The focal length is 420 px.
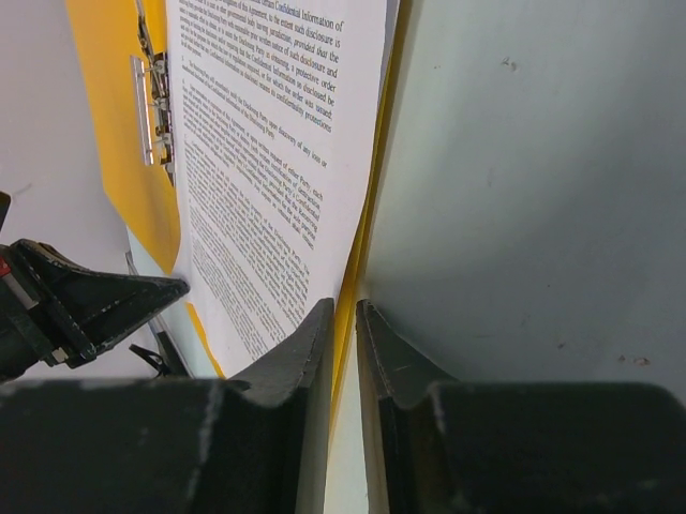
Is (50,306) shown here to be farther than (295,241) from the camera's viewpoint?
Yes

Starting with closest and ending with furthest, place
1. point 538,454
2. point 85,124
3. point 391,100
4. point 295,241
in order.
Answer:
point 538,454, point 391,100, point 295,241, point 85,124

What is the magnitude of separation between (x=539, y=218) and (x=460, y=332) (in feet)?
0.135

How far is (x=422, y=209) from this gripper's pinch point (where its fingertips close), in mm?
47

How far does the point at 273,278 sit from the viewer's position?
214mm

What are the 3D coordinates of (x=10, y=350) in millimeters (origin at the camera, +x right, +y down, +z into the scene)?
(-243, 66, 299)

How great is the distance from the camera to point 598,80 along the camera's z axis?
0.257ft

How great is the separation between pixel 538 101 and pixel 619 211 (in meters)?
0.028

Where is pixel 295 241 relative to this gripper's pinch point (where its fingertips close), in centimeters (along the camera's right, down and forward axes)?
(-2.2, -2.5, 3.9)

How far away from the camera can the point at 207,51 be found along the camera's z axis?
9.00 inches

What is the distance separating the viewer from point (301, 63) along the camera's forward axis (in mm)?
155

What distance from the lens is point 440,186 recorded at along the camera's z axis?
116mm

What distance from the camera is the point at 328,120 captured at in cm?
14.9

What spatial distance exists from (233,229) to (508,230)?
18.7 centimetres

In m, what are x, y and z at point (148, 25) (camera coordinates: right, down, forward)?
(-0.145, -0.171, 0.302)

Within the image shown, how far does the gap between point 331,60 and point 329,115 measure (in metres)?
0.018

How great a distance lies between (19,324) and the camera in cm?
29.8

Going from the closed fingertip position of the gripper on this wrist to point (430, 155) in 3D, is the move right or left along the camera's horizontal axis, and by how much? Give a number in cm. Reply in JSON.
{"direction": "right", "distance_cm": 2.4}

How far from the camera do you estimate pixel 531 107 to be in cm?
9.0

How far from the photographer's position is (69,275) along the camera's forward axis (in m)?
0.322

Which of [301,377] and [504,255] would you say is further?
[504,255]

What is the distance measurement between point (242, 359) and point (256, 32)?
0.655 ft

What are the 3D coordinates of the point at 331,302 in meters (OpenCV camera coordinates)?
(-0.005, 0.014, 0.141)

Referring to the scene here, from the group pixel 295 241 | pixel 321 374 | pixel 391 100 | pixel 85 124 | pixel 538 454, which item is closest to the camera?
pixel 538 454

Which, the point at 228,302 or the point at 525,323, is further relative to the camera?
the point at 228,302

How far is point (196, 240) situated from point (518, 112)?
0.907ft

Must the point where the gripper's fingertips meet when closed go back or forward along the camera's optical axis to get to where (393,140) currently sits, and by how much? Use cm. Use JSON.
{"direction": "back", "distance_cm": 2.2}
